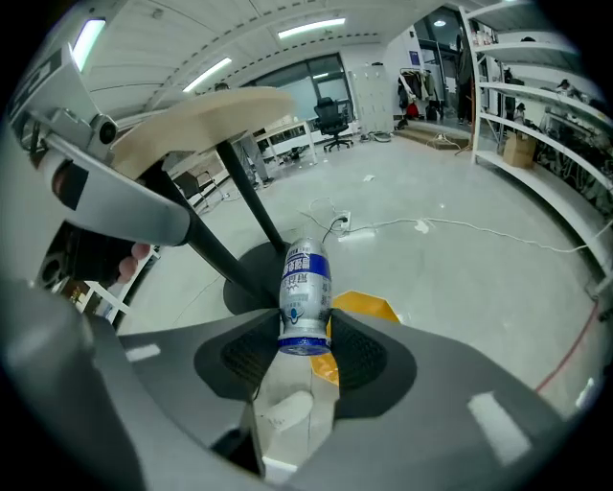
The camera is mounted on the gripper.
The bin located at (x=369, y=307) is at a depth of 0.36 m.
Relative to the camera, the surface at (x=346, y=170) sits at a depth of 1.72 m.
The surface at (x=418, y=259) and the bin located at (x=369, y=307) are 0.49 m apart.
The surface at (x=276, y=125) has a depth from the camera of 1.99 m.
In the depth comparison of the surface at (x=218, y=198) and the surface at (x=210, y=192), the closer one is the surface at (x=218, y=198).
